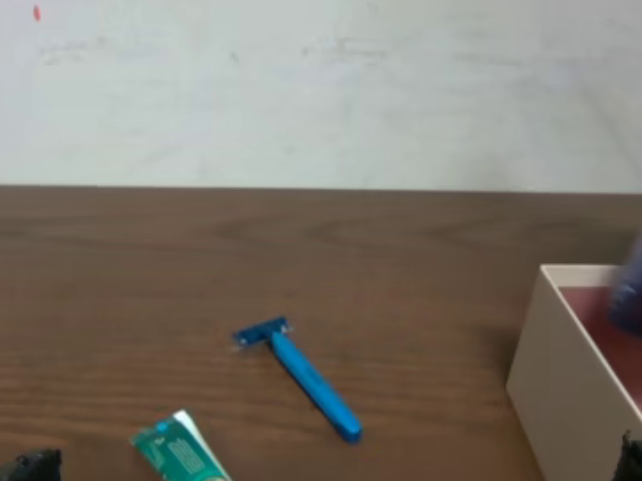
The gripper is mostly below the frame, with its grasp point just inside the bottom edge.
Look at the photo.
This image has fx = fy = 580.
Q: How far would my fingertips travel in a straight line to get to the toothpaste tube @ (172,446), in inches? Digits only.
A: 8.9
